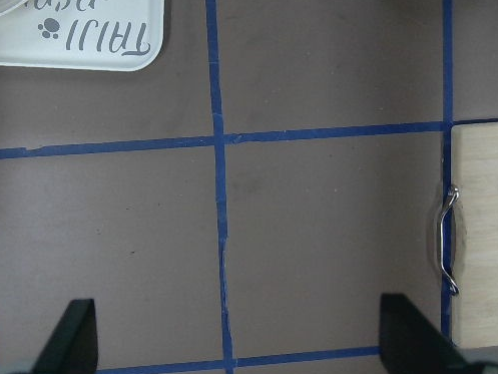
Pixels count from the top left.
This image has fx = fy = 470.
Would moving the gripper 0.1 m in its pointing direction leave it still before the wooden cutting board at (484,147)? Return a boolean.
true
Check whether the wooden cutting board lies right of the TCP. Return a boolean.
true
